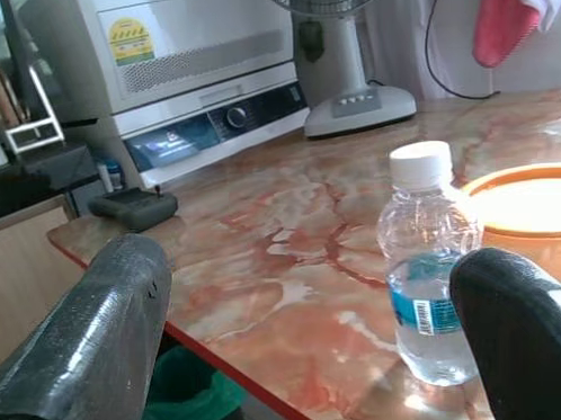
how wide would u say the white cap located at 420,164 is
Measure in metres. 0.028 metres
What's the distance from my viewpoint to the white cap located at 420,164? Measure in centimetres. 21.8 centimetres
